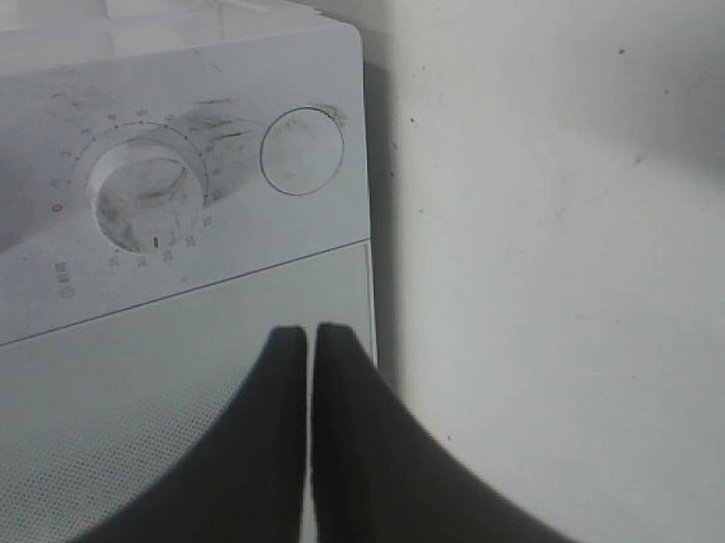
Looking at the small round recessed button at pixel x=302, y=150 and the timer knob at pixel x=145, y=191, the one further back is the small round recessed button.
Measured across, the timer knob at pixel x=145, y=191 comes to 4 cm.
